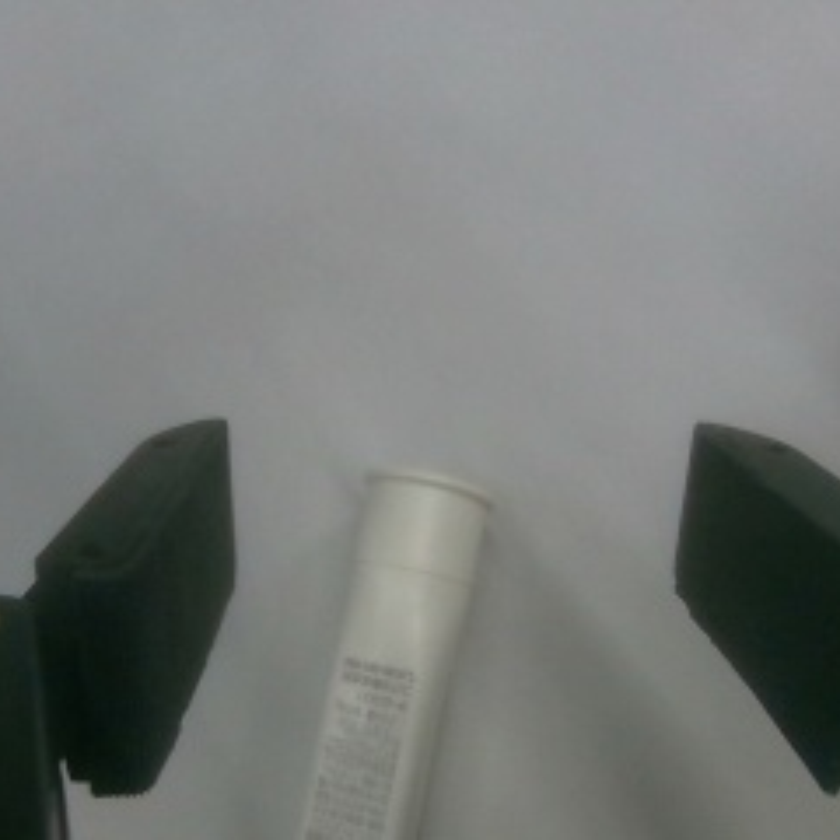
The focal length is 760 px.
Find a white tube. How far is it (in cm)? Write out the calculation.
Pixel: (428, 509)
Edges: (342, 651), (448, 673)
Size in the image = √((448 − 342)² + (673 − 651)²) = 108 px
Physical size ≈ 1.9 cm
Depth = focal length × physical size ÷ size in the image = 760 × 1.9 ÷ 108 = 13.4 cm
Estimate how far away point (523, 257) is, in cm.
18.5
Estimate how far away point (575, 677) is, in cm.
14.9
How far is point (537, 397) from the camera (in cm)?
17.1
